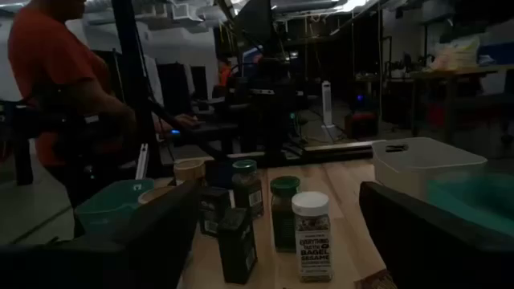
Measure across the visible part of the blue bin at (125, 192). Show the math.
True size ≈ 16.0 cm
Opposite edges: (83, 227), (150, 180)
Apparent size = √((150 - 83)² + (227 - 180)²) = 82 px
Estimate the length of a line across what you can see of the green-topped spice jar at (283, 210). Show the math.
True size ≈ 11.3 cm
Opposite edges: (281, 251), (285, 176)
Apparent size = √((285 - 281)² + (251 - 176)²) = 75 px
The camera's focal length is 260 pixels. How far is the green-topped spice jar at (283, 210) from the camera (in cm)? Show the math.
Distance = focal length × true size / apparent size = 260 × 11.3 / 75 = 39.2 cm
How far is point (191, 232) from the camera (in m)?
0.098
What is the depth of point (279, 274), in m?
0.348
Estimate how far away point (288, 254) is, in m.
0.384
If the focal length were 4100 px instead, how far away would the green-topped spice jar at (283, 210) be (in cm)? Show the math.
Distance = focal length × true size / apparent size = 4100 × 11.3 / 75 = 617.7 cm
